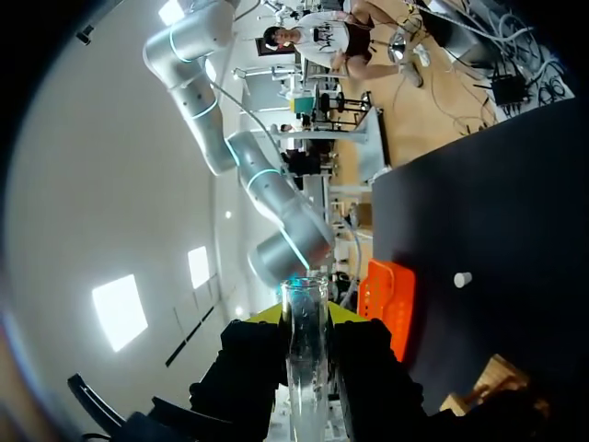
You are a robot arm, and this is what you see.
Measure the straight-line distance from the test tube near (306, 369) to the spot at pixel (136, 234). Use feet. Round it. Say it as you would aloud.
seven feet
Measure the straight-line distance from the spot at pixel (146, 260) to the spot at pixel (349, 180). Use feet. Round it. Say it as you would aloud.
eleven feet
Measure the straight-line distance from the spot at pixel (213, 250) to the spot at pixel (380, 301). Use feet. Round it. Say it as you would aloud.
twelve feet
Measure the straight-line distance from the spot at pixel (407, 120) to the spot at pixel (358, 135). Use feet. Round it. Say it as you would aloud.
three feet
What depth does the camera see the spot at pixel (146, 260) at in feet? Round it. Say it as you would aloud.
five feet
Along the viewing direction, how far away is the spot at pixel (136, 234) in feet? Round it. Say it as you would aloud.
five feet
